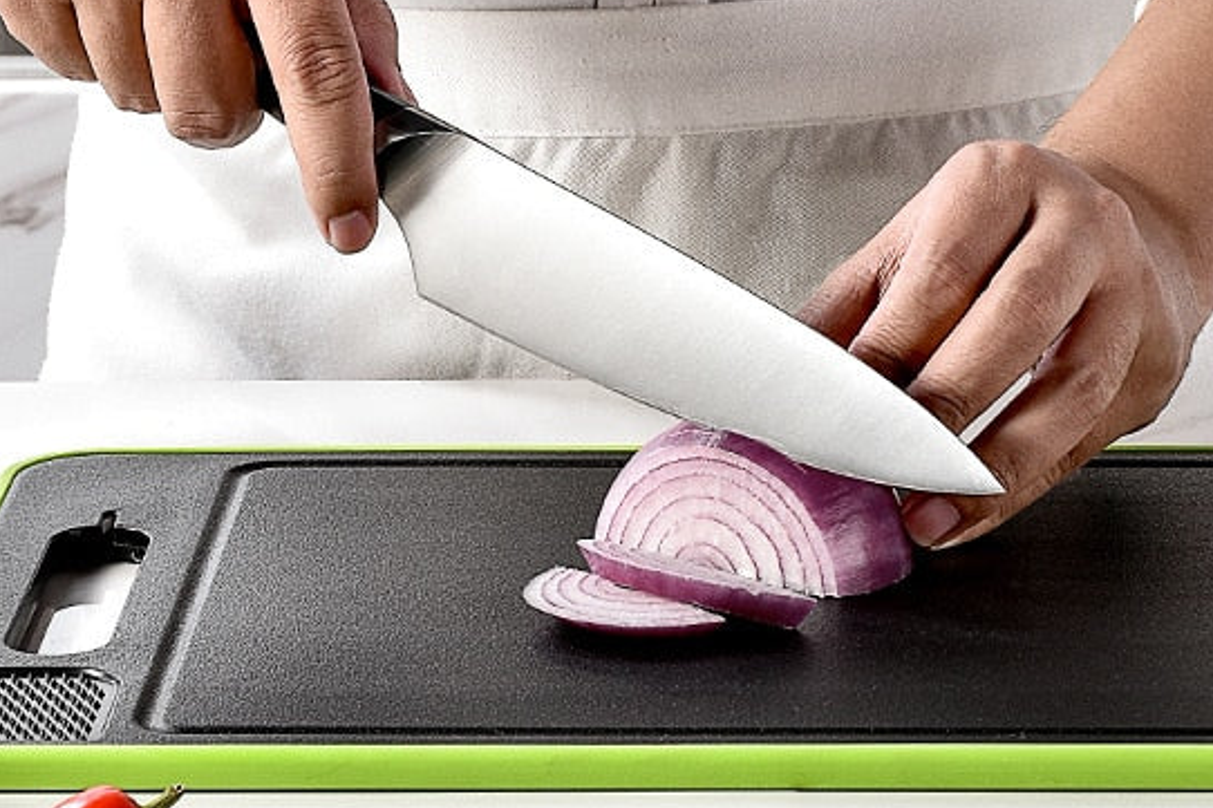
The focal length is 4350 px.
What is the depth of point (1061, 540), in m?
1.237
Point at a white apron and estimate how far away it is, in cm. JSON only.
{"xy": [645, 153], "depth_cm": 139.4}
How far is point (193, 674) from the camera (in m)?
1.152
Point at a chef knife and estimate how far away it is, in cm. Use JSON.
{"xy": [643, 314], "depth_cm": 118.2}
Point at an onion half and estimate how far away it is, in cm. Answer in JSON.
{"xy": [726, 538], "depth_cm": 118.2}
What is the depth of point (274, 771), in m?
1.104
